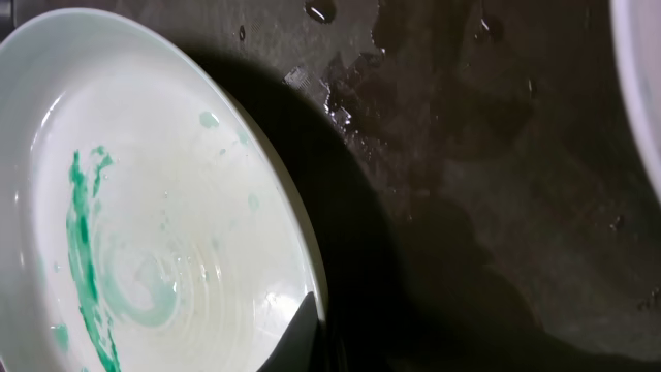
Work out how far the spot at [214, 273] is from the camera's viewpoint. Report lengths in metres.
0.111 m
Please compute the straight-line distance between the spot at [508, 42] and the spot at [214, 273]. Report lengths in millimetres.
105 mm
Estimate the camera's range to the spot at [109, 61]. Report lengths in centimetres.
11.3 cm
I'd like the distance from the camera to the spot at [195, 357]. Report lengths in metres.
0.122 m
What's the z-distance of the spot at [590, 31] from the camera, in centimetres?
6.5 cm
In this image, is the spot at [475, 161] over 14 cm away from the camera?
no
